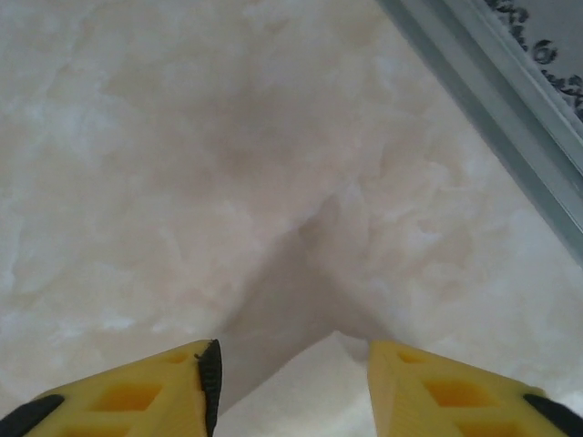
> quick check: the surface at <556, 75> or the surface at <170, 66> closer to cam?
The surface at <170, 66>
> Who is nearer to the camera, the surface at <84, 421> or the surface at <547, 305>?
The surface at <84, 421>
> From the camera, how far is the surface at <247, 96>?
6.4 inches
> Give me the range from the camera to the surface at <497, 242>.
6.1 inches
